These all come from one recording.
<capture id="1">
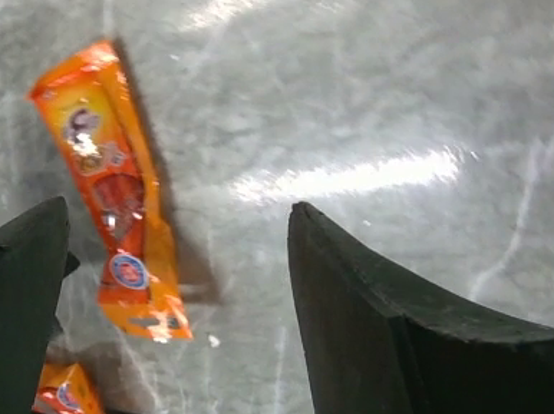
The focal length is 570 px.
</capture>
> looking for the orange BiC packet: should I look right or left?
left
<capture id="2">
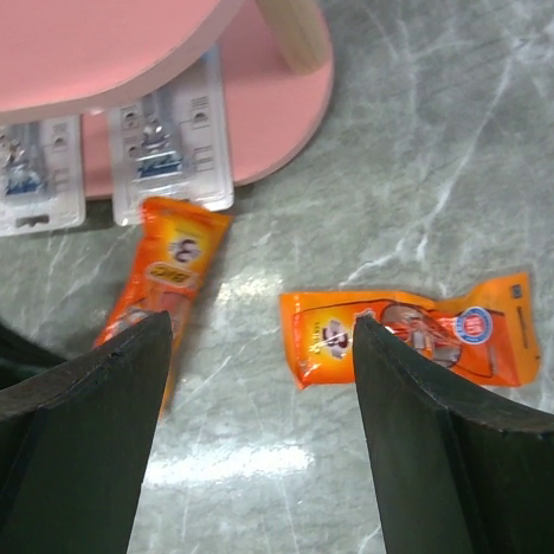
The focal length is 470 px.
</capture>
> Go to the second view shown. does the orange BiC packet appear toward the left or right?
right
